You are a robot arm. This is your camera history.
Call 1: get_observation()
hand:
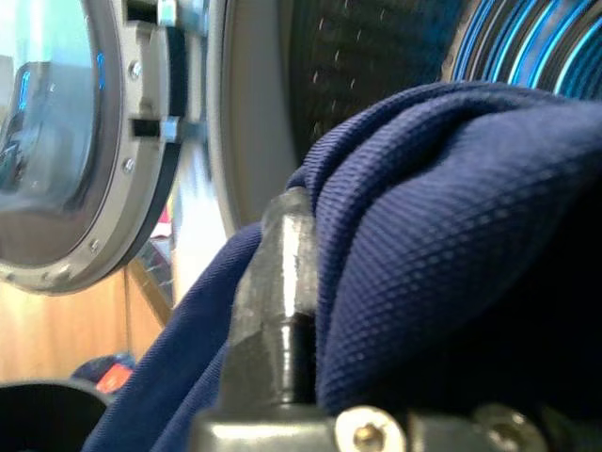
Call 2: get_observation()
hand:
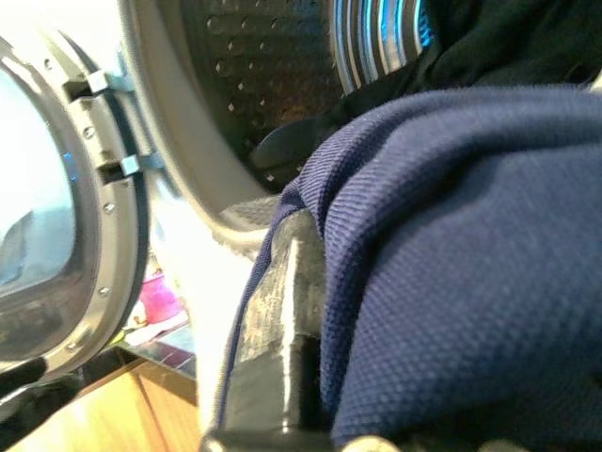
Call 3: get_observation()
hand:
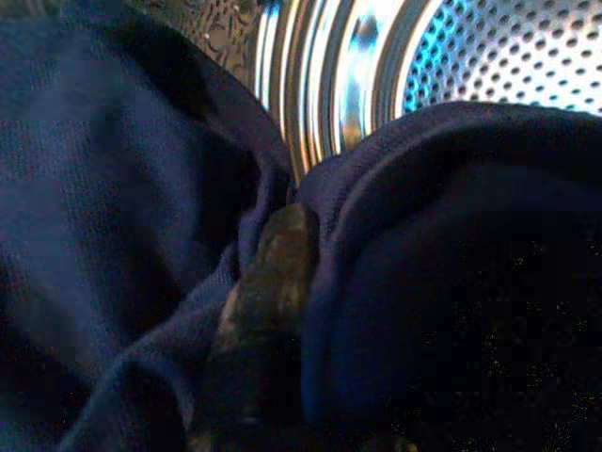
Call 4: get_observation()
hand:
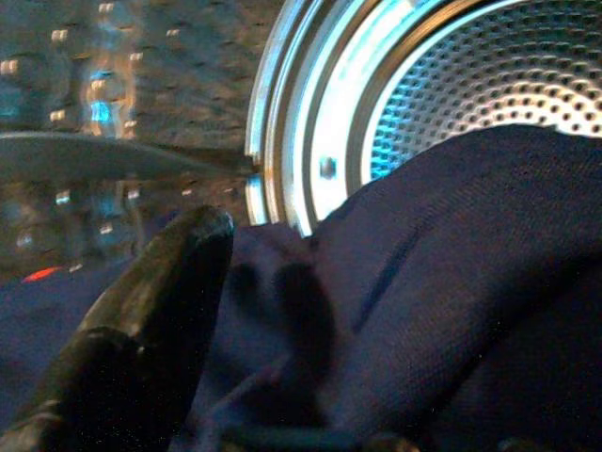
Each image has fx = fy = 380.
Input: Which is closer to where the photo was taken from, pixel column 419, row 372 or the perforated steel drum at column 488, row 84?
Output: pixel column 419, row 372
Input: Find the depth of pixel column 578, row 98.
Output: 375 millimeters
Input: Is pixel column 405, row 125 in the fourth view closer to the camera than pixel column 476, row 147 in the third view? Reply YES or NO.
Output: NO
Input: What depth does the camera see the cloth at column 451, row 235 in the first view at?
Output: 54 millimeters
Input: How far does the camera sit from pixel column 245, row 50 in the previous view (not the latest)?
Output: 379 millimeters
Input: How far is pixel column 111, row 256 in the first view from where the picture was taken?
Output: 308 millimeters
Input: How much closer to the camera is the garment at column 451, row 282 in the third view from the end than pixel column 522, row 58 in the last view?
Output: 338 millimeters
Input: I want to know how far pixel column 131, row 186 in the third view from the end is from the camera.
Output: 352 millimeters
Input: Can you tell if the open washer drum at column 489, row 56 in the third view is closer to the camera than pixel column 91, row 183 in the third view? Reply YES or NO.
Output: NO
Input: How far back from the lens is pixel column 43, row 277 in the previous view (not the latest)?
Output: 71 millimeters
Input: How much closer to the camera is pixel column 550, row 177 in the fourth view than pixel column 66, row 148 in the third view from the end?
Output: 266 millimeters
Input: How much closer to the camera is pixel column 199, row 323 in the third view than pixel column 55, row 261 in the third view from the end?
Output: 304 millimeters
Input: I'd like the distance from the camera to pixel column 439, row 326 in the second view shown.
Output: 54 millimeters
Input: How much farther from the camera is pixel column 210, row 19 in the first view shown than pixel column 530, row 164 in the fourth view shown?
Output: 180 millimeters
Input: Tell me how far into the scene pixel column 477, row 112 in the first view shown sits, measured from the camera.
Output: 61 millimeters
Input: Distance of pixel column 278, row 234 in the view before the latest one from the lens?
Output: 71 millimeters
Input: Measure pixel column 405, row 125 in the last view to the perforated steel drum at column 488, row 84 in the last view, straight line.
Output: 99 millimeters
